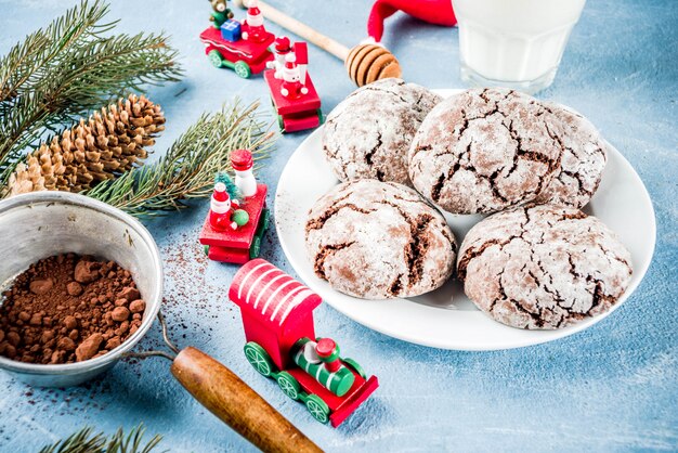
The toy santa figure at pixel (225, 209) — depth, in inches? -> 19.6 in
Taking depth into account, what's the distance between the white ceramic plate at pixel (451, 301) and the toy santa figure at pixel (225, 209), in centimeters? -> 11.3 cm
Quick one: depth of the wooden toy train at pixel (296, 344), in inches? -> 18.0 in
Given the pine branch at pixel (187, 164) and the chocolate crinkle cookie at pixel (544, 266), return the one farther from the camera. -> The pine branch
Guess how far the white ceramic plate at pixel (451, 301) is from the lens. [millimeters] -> 471 mm
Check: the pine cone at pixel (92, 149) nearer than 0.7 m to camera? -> Yes
